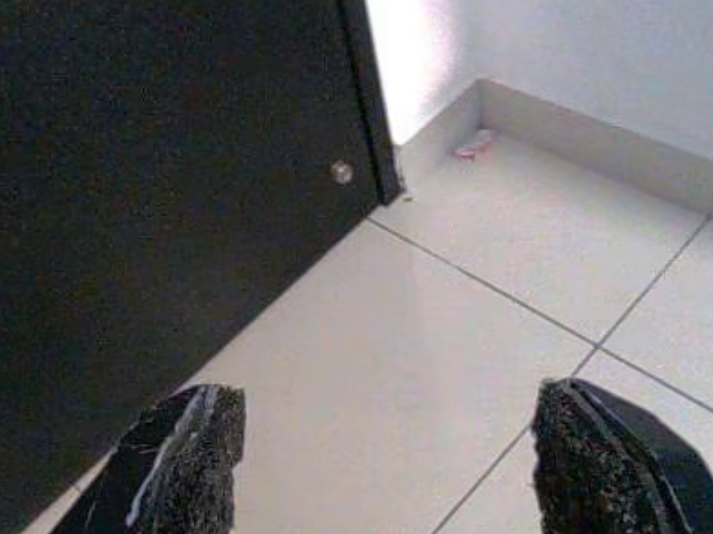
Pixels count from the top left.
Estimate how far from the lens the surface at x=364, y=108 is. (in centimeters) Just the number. 103.0
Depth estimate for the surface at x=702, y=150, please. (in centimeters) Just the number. 99.2
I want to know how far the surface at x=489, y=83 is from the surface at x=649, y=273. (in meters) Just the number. 0.382
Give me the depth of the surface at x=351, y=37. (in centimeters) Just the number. 94.7
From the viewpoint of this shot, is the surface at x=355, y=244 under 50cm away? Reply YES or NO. NO
